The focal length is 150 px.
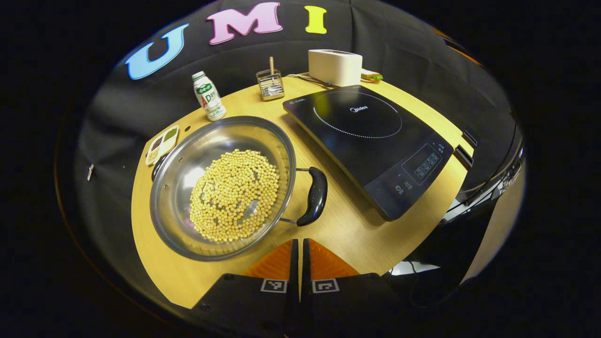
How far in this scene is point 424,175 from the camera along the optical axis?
18.0cm

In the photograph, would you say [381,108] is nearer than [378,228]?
No

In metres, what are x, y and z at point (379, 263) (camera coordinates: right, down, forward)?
(0.115, 0.151, 0.157)

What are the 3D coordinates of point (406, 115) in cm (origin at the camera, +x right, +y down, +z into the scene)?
(24.4, -14.7, 25.9)

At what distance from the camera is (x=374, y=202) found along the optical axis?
0.176 meters

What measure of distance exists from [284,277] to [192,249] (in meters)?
0.161

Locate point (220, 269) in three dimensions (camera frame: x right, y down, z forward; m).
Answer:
(-0.128, 0.178, 0.168)

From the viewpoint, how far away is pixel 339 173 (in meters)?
0.252

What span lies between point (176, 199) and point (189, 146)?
0.125 metres

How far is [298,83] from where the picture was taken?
0.497 m

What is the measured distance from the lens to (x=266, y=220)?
0.202 meters

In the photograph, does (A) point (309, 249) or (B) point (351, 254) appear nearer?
(A) point (309, 249)

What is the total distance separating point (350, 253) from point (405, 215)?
4.46 inches

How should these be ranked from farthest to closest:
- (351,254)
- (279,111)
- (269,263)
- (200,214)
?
(279,111)
(200,214)
(351,254)
(269,263)

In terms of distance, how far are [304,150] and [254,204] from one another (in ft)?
0.492

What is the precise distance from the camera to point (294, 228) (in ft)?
0.674

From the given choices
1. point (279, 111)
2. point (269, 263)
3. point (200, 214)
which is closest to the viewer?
point (269, 263)

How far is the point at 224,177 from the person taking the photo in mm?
253

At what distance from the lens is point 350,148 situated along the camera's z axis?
223 millimetres

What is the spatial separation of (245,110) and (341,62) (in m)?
0.352

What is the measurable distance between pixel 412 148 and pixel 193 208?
16.23 inches

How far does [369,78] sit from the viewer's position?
44.8 centimetres

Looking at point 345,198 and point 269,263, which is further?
point 345,198
